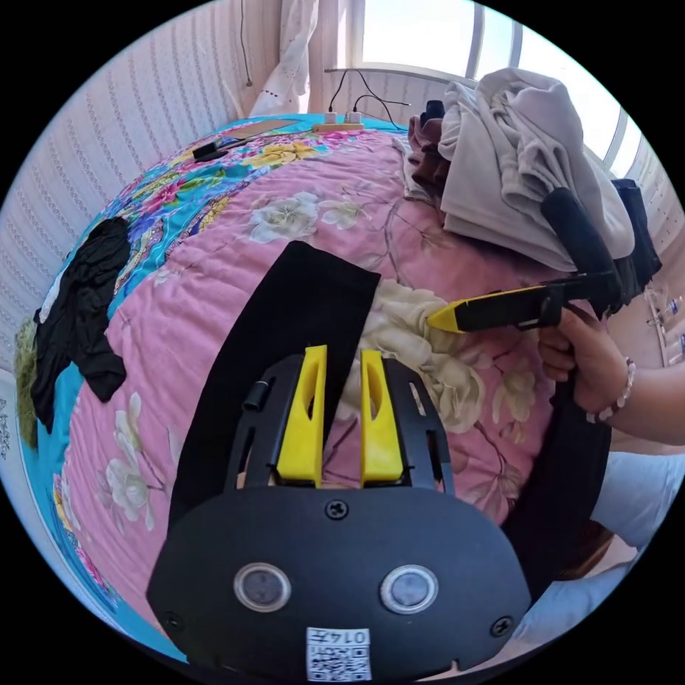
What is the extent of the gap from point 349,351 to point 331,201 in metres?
0.225

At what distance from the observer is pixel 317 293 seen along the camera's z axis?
19.5 cm

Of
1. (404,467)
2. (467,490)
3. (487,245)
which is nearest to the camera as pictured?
(404,467)

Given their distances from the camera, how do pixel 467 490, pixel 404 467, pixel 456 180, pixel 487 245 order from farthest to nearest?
pixel 487 245, pixel 456 180, pixel 467 490, pixel 404 467

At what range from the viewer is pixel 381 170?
0.310 meters

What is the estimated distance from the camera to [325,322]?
18.8 cm

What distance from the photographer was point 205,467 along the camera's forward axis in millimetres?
132

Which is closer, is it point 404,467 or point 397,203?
point 404,467

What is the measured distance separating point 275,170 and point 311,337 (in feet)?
1.274

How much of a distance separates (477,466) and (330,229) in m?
0.301

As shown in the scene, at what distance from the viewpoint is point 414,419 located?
0.077 meters

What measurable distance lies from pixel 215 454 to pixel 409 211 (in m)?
0.366

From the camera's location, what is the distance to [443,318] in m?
0.176

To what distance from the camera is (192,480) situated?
12.4cm

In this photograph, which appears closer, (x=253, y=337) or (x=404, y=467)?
(x=404, y=467)

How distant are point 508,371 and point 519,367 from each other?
18mm

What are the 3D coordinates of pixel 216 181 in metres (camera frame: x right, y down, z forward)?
(-0.283, -0.361, 0.329)

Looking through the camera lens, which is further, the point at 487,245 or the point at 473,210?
the point at 487,245

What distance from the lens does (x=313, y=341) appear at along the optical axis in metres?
0.179

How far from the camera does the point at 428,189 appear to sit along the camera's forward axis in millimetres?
256

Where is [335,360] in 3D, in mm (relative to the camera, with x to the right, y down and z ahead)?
(-6, 16, 178)

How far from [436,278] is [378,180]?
22.6cm

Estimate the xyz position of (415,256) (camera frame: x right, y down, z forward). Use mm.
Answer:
(86, -103, 224)
